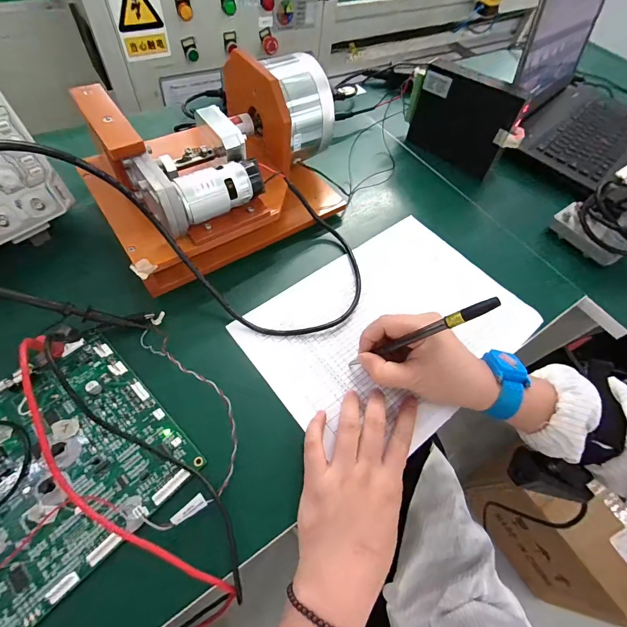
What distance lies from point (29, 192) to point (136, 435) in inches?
10.49

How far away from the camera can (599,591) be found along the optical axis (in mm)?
728

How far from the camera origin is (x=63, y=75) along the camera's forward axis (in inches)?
33.92

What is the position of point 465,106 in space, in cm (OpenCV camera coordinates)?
(22.3, -30.5, 49.7)

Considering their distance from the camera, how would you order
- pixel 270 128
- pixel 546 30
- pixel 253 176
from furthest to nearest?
pixel 546 30
pixel 270 128
pixel 253 176

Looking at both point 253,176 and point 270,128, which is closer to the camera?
point 253,176

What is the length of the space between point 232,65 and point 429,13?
1984 mm

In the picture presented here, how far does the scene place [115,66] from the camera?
0.75m

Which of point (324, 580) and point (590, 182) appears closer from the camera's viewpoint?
point (324, 580)

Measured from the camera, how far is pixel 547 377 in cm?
32.3

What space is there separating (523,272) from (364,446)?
1.290ft

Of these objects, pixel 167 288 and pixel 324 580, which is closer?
pixel 324 580

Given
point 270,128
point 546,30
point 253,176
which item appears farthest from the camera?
point 546,30

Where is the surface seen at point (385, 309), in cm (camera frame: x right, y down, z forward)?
(8.2, -0.4, 38.5)

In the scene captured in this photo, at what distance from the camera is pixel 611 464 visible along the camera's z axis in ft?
0.97

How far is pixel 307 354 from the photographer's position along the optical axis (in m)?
0.35

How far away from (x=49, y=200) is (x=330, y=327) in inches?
12.74

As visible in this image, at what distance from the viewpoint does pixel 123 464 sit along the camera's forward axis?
27.5cm

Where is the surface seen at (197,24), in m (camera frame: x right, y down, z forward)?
(-0.272, -0.672, 0.773)

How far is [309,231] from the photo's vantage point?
1.439 feet

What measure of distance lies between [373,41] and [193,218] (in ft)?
6.34

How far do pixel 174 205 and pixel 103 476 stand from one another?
0.767 ft

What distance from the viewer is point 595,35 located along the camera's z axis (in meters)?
1.56
